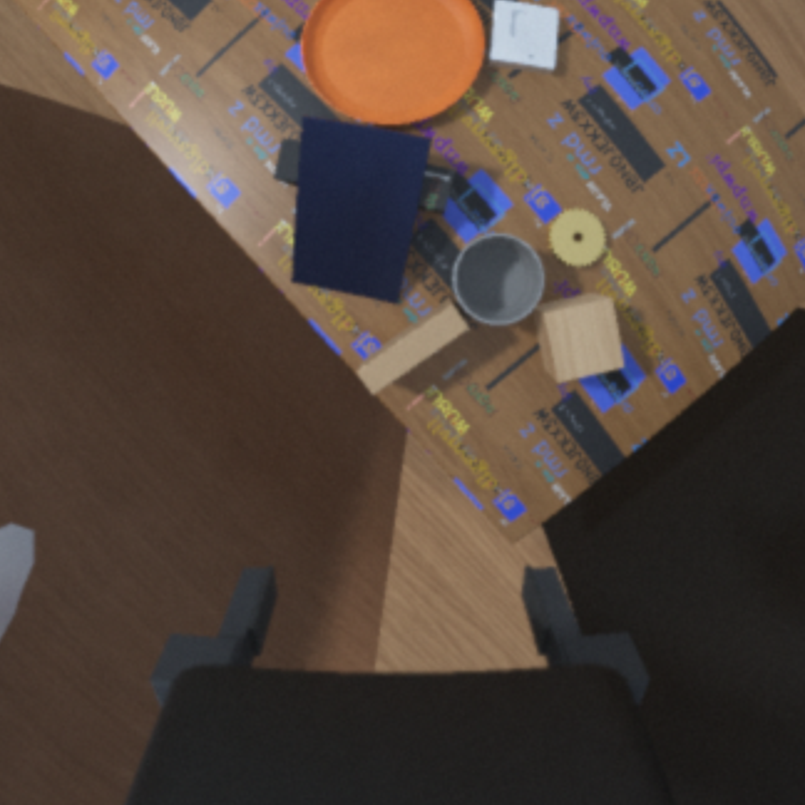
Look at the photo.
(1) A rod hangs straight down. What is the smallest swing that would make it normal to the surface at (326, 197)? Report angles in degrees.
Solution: 30
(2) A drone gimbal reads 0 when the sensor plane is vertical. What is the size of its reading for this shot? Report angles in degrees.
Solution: 75
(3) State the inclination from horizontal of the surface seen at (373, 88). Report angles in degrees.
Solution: 0
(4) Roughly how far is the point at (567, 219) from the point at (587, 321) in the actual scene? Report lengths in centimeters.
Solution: 9.5
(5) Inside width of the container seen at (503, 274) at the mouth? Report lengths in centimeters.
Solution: 6.7
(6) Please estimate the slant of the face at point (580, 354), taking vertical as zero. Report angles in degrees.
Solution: 90
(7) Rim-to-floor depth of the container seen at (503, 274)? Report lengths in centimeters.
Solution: 5.6
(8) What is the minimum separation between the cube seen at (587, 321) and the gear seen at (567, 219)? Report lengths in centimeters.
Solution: 2.6
